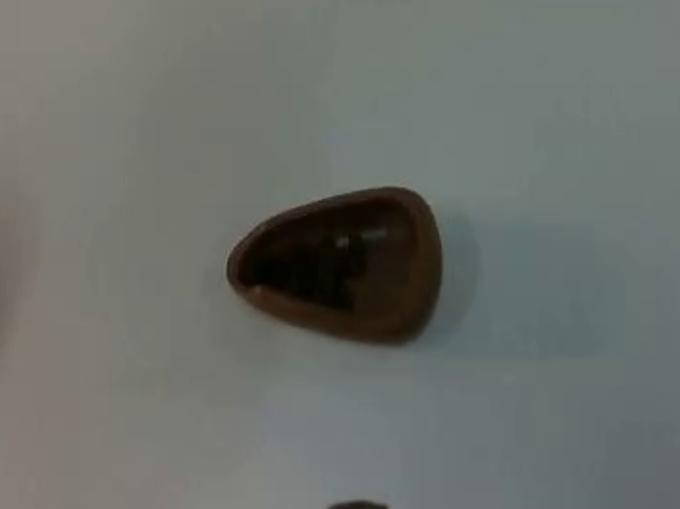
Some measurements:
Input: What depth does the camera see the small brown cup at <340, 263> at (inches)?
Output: ~20.3 in
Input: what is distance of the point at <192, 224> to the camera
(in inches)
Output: ~21.8 in
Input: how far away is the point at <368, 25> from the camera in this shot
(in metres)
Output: ~0.609 m
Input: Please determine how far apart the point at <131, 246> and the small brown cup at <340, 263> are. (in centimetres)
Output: ~10.3 cm
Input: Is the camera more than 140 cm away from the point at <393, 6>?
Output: no
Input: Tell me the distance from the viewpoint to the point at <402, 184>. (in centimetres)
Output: ~54.9 cm
